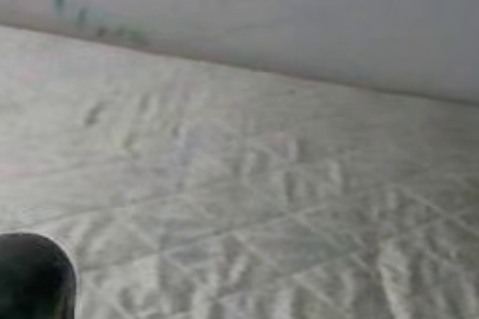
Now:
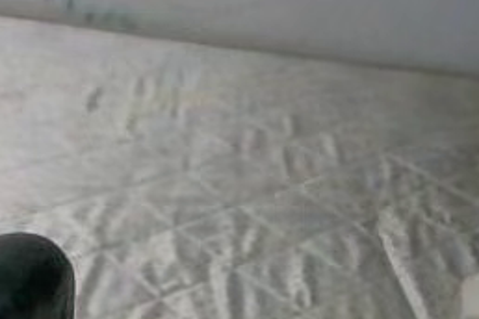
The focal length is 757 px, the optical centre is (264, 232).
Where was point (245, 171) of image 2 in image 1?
[242, 196]
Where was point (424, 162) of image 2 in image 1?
[433, 194]
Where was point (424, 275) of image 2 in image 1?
[422, 315]
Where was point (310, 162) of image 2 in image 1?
[313, 189]
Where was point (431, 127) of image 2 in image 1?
[444, 157]
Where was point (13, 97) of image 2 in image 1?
[11, 109]
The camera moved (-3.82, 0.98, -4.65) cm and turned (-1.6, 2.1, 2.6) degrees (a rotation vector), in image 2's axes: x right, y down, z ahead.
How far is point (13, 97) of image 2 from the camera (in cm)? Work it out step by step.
In image 1: (11, 109)
Lens distortion: small
Corrected for the turn = (11, 109) rotated by (1.6, -2.1, -2.6) degrees = (-27, 98)
Parallax in x = -27 - 13 = -40 px
Pixels from centre = -27 - 264 = -291 px
Depth = (focal length · move right - pixels from centre · move ahead) / parallax = (757 · (-3.82) - (-291) · (-4.65)) / (-40) = (-2891.74 - 1353.15) / (-40) = -4244.89 / (-40) = 106.1 cm
